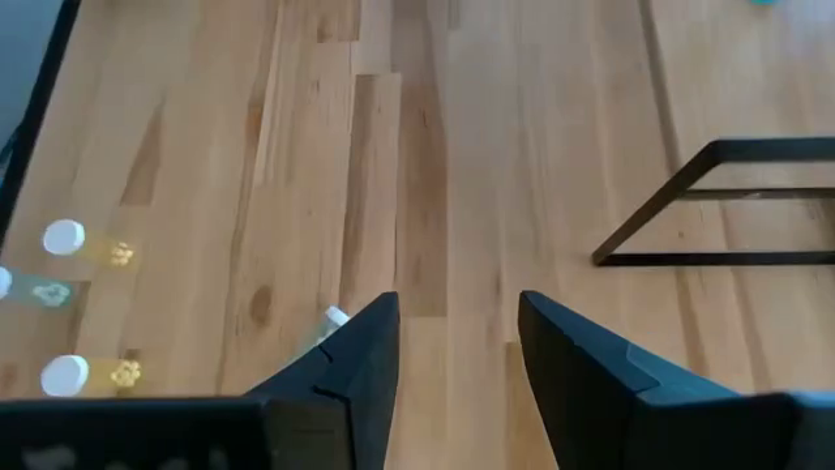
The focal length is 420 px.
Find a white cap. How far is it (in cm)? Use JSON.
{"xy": [65, 374], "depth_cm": 28.0}
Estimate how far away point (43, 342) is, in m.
0.349
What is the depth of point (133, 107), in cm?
41.2
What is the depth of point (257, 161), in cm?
38.5
